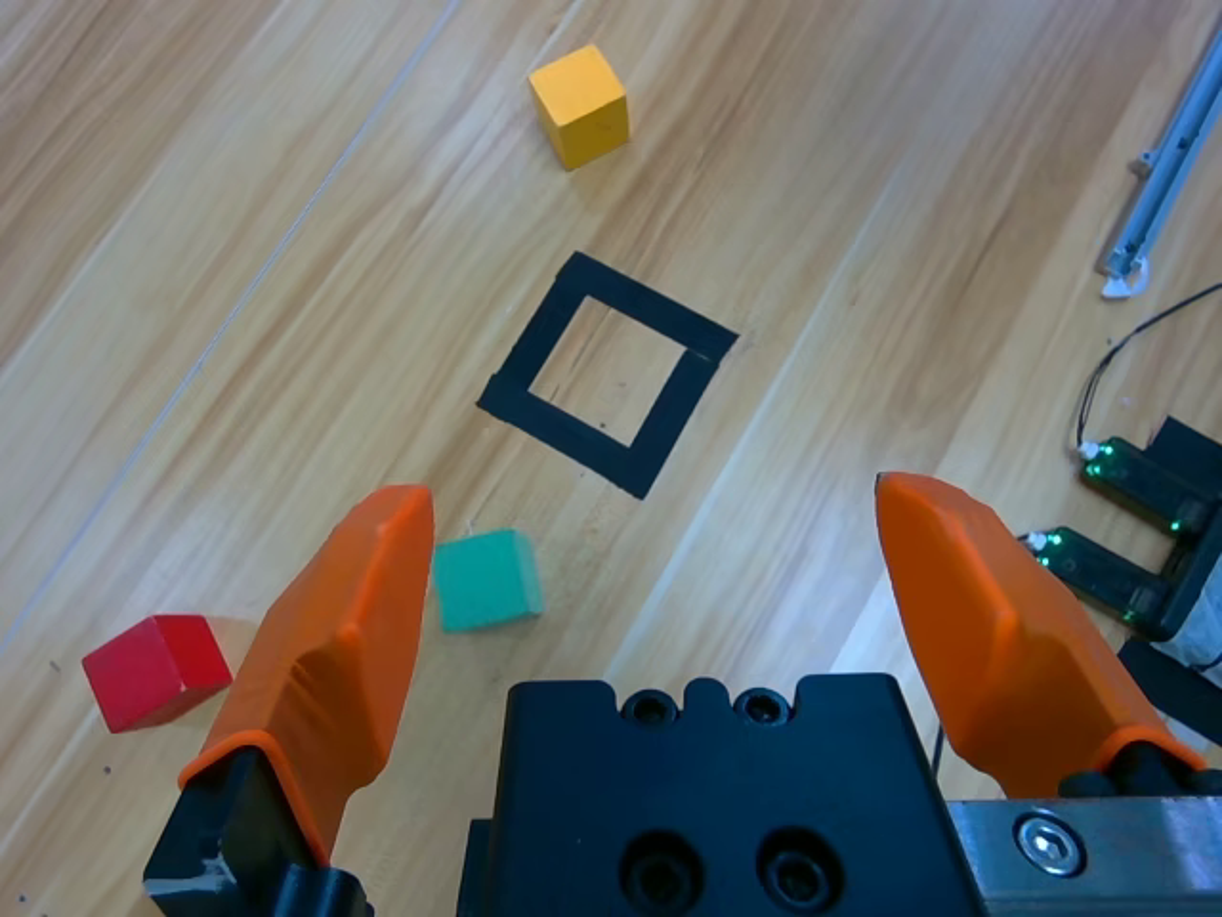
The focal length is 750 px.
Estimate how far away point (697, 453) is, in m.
0.384
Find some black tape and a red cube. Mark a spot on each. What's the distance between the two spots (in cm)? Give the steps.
Black tape: pixel (631, 467), depth ≈ 38.6 cm
Red cube: pixel (163, 667), depth ≈ 34.4 cm
Gap in the image plane ≈ 23.6 cm
Depth gap = 38.6 − 34.4 = 4.2 cm
Straight-line distance = √(gap in the image plane² + depth gap²) = √(23.6² + 4.2²) = 24.0 cm
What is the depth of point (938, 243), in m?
0.397
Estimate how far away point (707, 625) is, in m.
0.365
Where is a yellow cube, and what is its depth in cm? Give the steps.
Location: (579, 90)
Edge pixels: (543, 125), (622, 86)
Size in the image = √((622 − 543)² + (125 − 86)²) = 88 px
Physical size ≈ 4.6 cm
Depth = focal length × physical size ÷ size in the image = 750 × 4.6 ÷ 88 = 39.2 cm
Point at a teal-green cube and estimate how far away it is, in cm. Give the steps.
Location: (485, 577)
Edge pixels: (475, 535), (495, 623)
Size in the image = √((495 − 475)² + (623 − 535)²) = 90 px
Physical size ≈ 4.0 cm
Depth = focal length × physical size ÷ size in the image = 750 × 4.0 ÷ 90 = 33.3 cm
